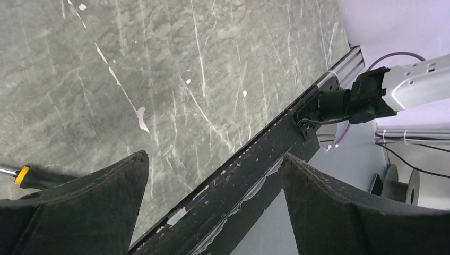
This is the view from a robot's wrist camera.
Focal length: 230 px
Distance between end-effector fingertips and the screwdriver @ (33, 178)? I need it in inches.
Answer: 6.9 in.
